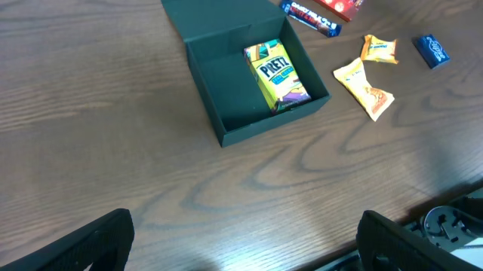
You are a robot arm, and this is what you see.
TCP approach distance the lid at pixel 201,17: 17.0 inches
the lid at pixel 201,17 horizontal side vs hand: left
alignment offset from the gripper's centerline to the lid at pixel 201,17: left 3.1 inches / up 2.7 inches
